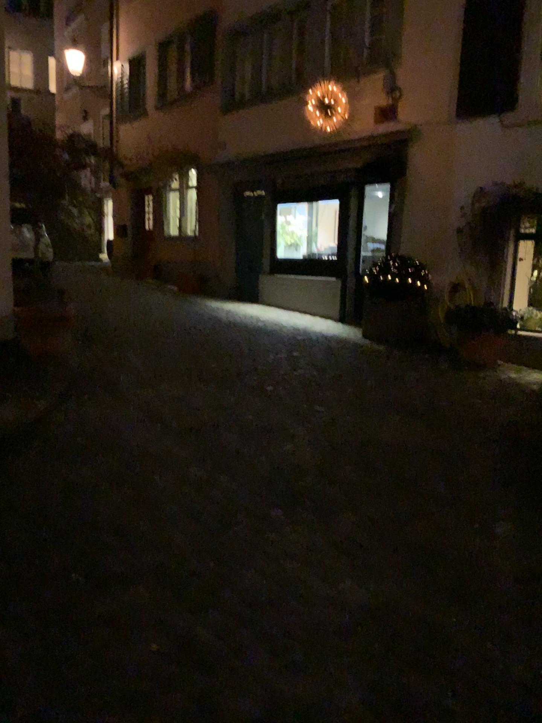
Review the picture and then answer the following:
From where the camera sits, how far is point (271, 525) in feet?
9.59

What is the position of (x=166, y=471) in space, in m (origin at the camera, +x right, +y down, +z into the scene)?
(-0.60, 0.69, 3.49)

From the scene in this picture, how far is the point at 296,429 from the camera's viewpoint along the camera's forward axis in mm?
4340

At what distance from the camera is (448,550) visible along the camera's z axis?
278 centimetres

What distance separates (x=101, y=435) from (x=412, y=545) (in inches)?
86.0

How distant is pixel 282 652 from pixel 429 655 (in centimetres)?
50

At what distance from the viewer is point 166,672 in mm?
1870

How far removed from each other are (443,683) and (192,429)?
2.64 meters

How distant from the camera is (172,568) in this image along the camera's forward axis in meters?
2.48

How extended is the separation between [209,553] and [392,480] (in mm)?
1374

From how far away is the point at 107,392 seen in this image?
16.1ft

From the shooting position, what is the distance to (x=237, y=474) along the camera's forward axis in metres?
3.52

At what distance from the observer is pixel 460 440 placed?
4223 millimetres

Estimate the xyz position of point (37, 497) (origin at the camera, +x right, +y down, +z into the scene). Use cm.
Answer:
(-119, 73, 307)

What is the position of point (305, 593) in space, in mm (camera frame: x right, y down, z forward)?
(138, 944, 2365)

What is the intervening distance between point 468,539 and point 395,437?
139cm

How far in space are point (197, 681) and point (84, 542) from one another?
101cm

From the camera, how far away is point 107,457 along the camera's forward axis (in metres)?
3.64
